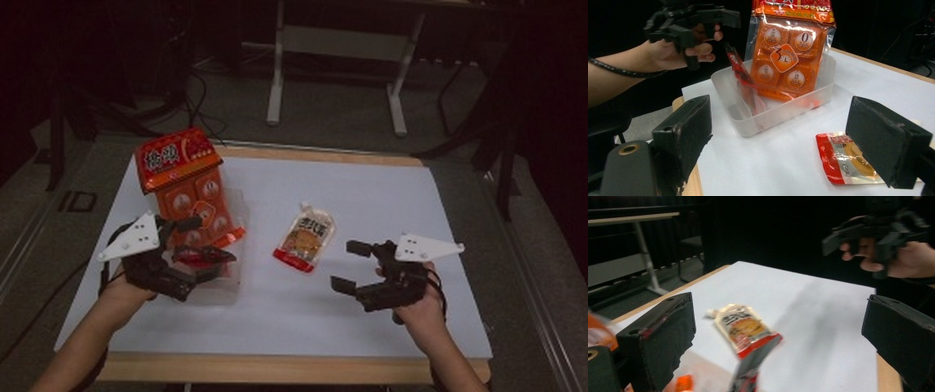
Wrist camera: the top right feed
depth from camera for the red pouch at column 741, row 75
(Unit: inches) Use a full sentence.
The camera sees the red pouch at column 741, row 75 at a depth of 12.4 in.
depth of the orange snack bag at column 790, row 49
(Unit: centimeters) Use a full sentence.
The estimated depth of the orange snack bag at column 790, row 49 from the camera is 37.5 cm.
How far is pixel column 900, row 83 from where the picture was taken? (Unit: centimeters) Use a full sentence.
The range from the camera to pixel column 900, row 83 is 39.6 cm.
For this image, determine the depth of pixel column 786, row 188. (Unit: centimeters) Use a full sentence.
From where the picture was taken, pixel column 786, row 188 is about 24.8 cm away.
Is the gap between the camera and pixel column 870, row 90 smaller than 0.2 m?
no
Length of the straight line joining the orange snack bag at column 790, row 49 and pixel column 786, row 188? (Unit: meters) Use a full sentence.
The Euclidean distance from the orange snack bag at column 790, row 49 to pixel column 786, row 188 measures 0.263 m.
